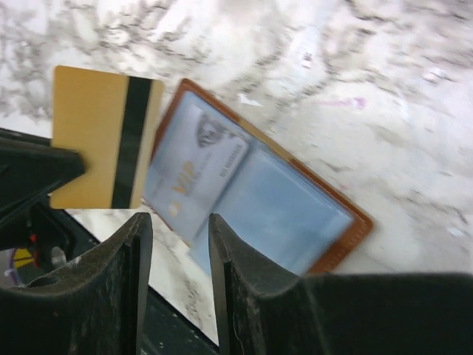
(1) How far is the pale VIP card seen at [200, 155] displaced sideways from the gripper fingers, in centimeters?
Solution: 1.2 centimeters right
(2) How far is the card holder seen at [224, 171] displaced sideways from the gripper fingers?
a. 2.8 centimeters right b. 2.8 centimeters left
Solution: a.
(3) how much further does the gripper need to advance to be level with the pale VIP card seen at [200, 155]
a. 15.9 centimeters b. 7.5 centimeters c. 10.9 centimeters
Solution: b.
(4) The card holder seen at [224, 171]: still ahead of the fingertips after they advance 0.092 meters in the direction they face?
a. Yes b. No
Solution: b.
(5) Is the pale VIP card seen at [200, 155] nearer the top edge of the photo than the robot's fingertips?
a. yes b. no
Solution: a.
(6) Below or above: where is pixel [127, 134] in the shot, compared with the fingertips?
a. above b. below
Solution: a.
